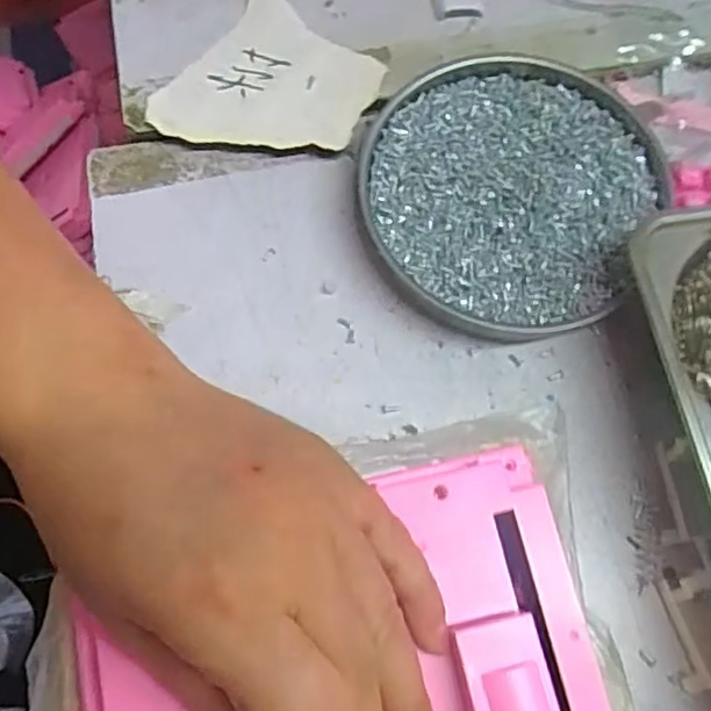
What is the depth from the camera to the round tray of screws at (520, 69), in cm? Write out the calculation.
Opposite edges: (355, 193), (672, 193)
Actual span across the line of sight ≈ 14.6 cm
Span in pixels = 672 − 355 = 317 px
Focal length ≈ 700 px
Distance = focal length × actual span / span in pixels = 700 × 14.6 / 317 = 32.2 cm
